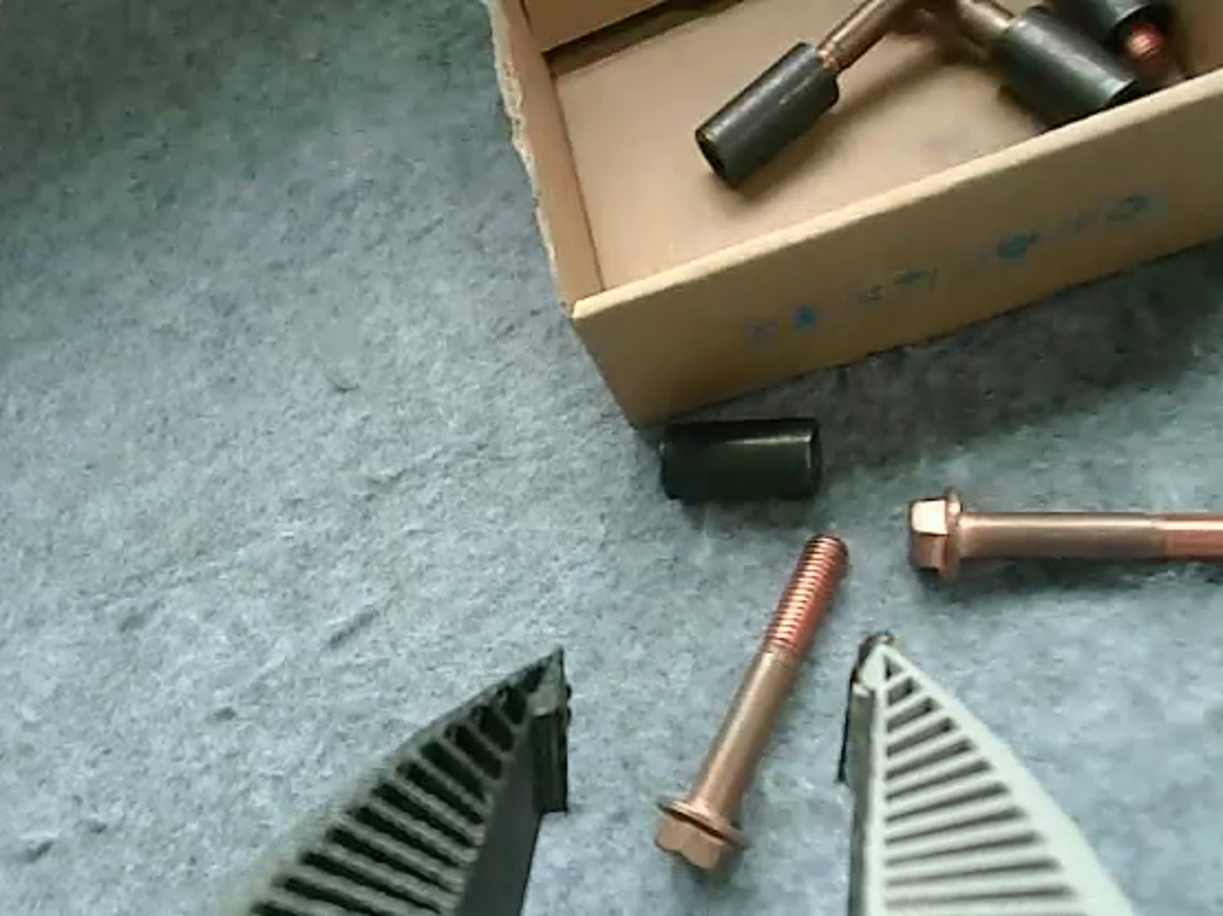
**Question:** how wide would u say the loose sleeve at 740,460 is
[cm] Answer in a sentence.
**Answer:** The loose sleeve at 740,460 is approximately 1.8 cm in width.

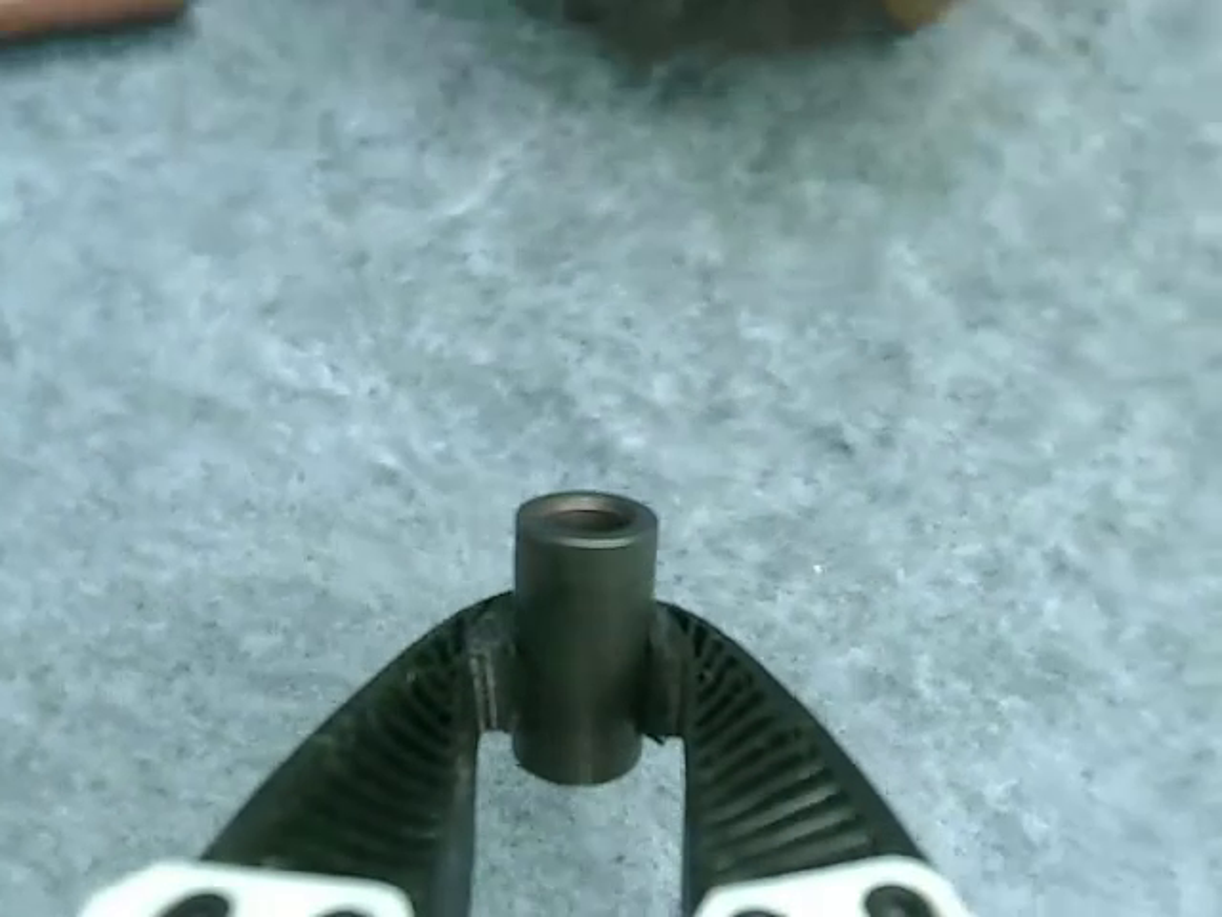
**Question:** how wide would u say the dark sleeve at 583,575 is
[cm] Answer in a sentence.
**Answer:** The dark sleeve at 583,575 is approximately 1.7 cm in width.

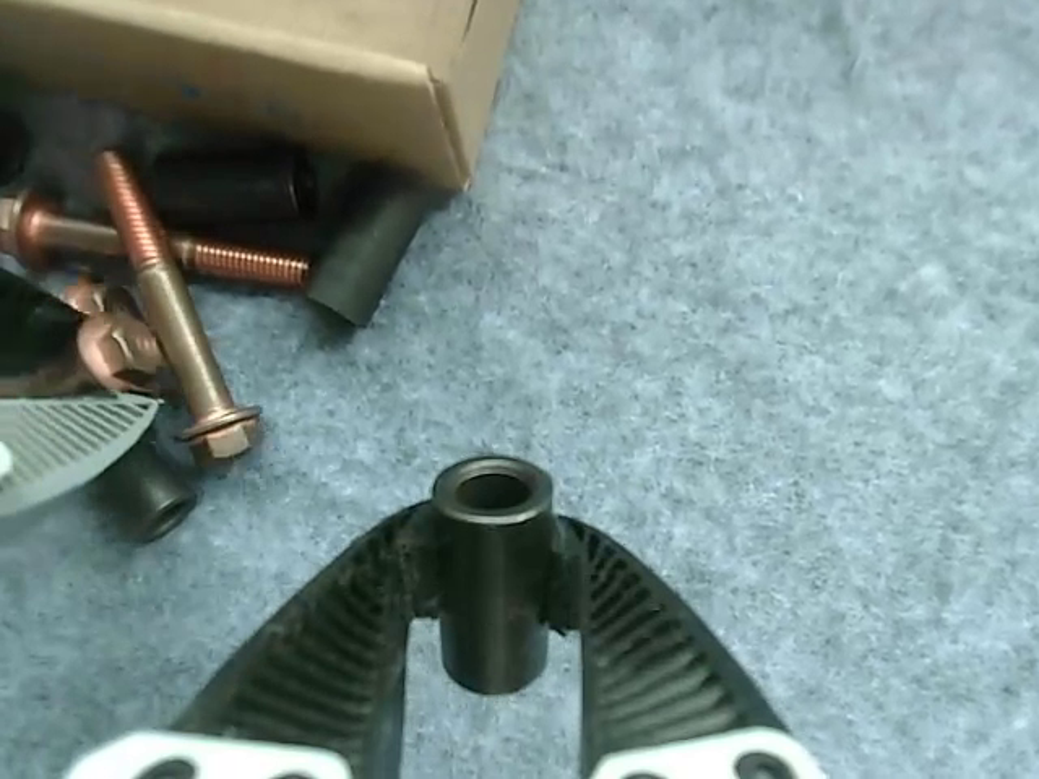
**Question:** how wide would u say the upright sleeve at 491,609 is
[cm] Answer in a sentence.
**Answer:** The upright sleeve at 491,609 is approximately 1.9 cm in width.

